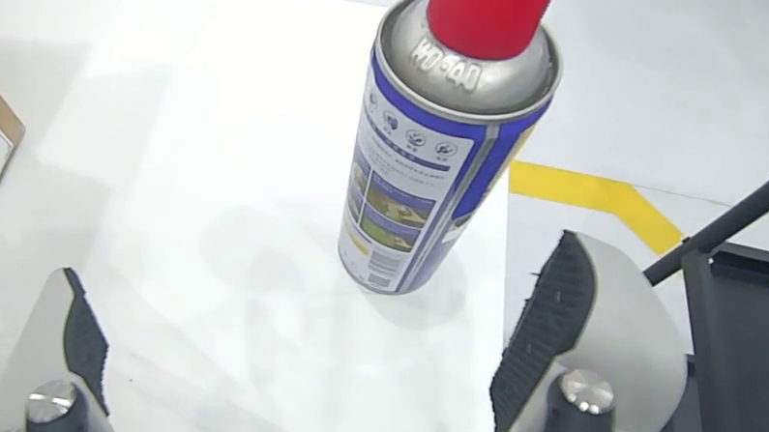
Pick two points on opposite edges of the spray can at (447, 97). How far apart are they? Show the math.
Real size ~ 5.9 cm
Edge pixels: (374, 47), (518, 146)
Size in the image = sqrt((518 - 374)**2 + (146 - 47)**2) = 175 px
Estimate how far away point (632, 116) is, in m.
1.207
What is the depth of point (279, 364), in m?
0.259
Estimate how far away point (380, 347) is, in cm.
26.4
